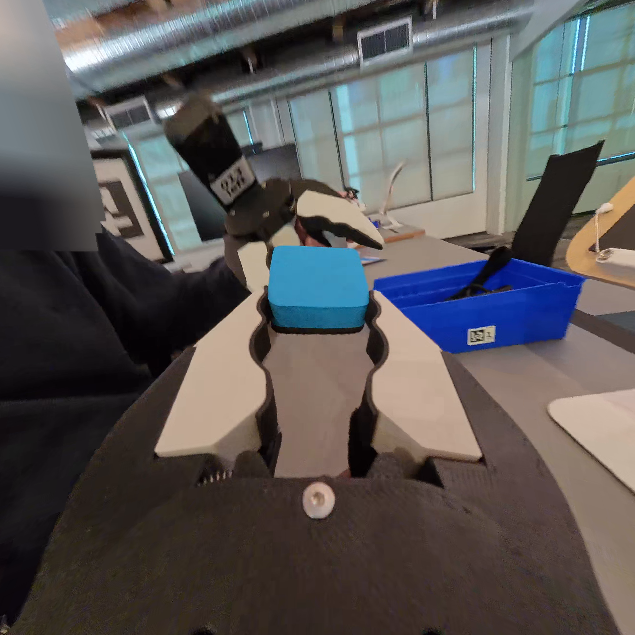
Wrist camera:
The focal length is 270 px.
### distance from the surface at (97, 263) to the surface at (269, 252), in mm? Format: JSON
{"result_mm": 284}

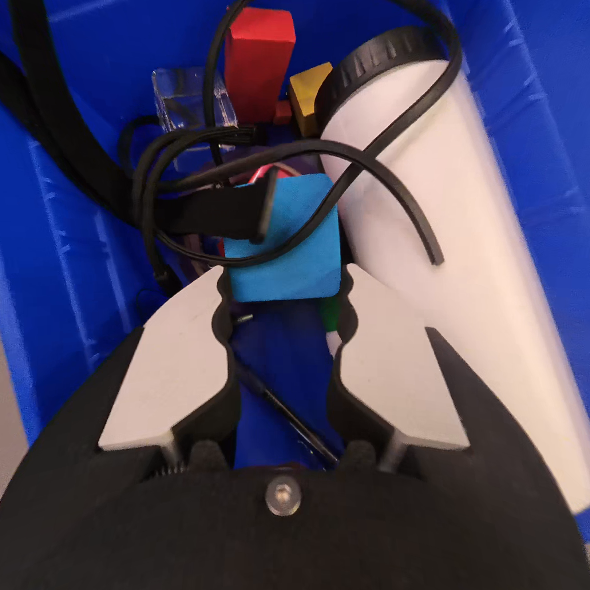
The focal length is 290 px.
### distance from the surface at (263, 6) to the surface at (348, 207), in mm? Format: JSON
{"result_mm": 103}

